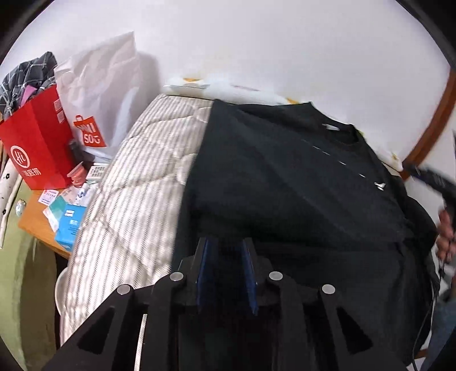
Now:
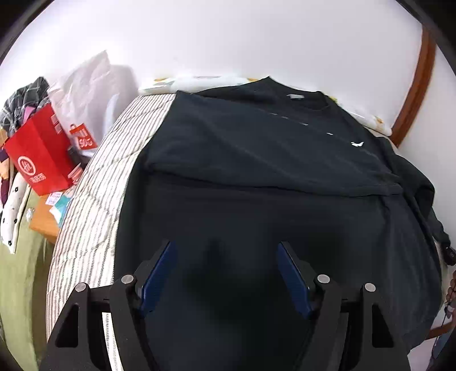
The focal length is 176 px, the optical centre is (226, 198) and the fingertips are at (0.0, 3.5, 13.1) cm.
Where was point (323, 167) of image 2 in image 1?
[363, 216]
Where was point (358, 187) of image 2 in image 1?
[384, 236]
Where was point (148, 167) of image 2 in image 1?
[199, 206]
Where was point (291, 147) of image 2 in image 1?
[339, 193]
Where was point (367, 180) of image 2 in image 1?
[390, 228]
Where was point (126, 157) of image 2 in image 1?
[157, 179]
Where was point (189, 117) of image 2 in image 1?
[240, 141]
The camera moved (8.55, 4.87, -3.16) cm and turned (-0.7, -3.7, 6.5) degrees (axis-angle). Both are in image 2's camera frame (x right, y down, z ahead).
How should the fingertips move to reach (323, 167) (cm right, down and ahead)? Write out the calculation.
Match in image 1: (363, 216)
Lens distortion: too large to triangulate
Depth by eye ≈ 23.2 cm
Right of the camera ≈ 14.6 cm
Down from the camera ≈ -4.8 cm
Offset = (right, down, depth) - fingertips = (14.6, -4.8, 23.2) - (0.0, 3.5, 13.1) = (14.6, -8.3, 10.1) cm
Between the fingers? no
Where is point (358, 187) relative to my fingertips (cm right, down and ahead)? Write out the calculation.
Match in image 1: (384, 236)
Lens distortion: too large to triangulate
Depth by eye ≈ 20.8 cm
Right of the camera ≈ 19.8 cm
Down from the camera ≈ -1.7 cm
Offset = (right, down, depth) - fingertips = (19.8, -1.7, 20.8) - (0.0, 3.5, 13.1) = (19.8, -5.2, 7.7) cm
Between the fingers? no
